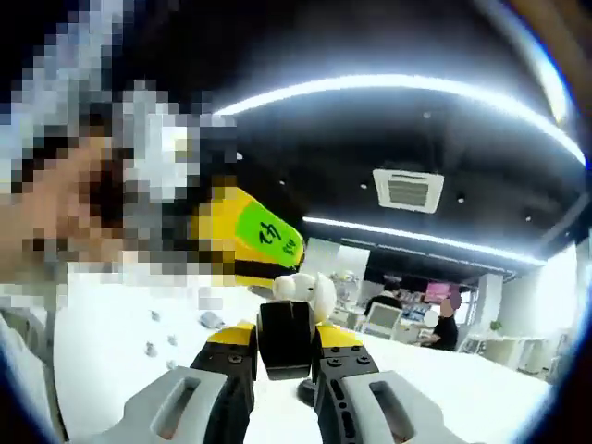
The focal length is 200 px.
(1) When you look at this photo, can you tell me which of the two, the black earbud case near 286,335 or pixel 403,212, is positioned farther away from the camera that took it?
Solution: Pixel 403,212, by depth.
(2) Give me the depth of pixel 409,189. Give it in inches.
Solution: Somewhere near 85.4 in.
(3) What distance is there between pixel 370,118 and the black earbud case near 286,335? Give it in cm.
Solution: I get 218.6 cm.
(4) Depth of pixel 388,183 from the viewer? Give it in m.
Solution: About 2.277 m.
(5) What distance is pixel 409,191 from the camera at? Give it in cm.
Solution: Roughly 221.9 cm.
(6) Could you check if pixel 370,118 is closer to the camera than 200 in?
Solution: Yes
